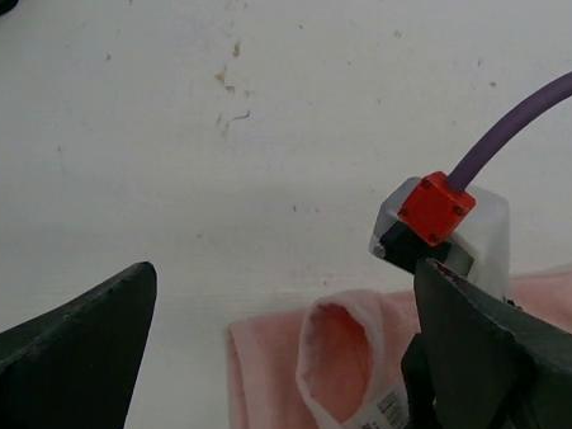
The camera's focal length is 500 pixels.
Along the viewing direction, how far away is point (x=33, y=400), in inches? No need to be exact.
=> Somewhere near 3 in.
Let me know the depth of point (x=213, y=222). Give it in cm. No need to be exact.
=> 38 cm, roughly.
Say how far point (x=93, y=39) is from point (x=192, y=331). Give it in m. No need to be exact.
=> Straight line: 0.25 m.
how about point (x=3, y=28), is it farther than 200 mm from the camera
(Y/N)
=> Y.
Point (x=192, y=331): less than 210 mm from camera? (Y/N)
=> N.
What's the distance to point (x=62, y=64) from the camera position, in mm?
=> 400 mm from the camera.
